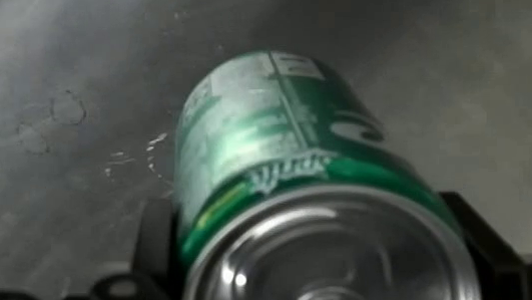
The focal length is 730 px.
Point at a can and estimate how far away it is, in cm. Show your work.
Location: (325, 258)
Edges: (178, 238), (451, 215)
Size in pixels = sqrt((451 - 178)**2 + (238 - 215)**2) = 274 px
True size ~ 5.0 cm
Distance from the camera = focal length * true size / size in pixels = 730 * 5.0 / 274 = 13.3 cm
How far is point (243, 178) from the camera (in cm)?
14.0
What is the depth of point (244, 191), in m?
0.136
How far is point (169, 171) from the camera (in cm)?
33.8
